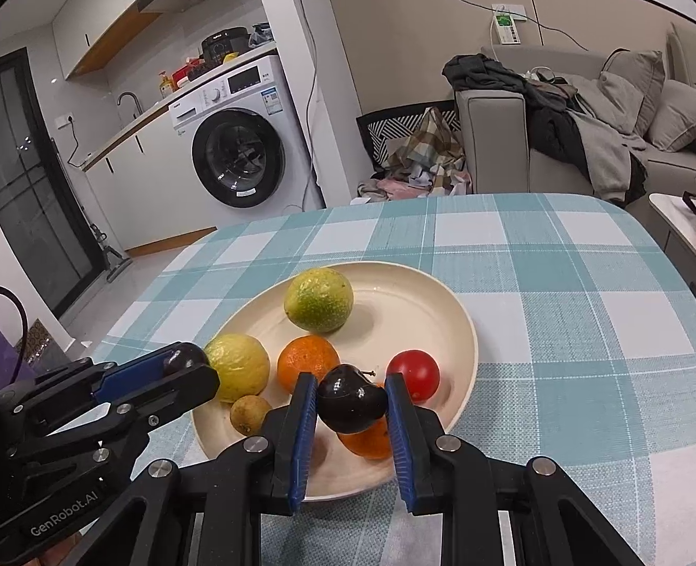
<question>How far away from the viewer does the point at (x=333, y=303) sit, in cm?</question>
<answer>22.3 centimetres</answer>
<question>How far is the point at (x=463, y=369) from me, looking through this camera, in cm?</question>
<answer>17.1 centimetres</answer>
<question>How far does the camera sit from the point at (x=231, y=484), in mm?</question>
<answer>59 millimetres</answer>
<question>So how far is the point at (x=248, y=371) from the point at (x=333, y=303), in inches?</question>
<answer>3.0 inches</answer>
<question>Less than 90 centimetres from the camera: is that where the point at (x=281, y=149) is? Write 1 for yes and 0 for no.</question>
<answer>0</answer>
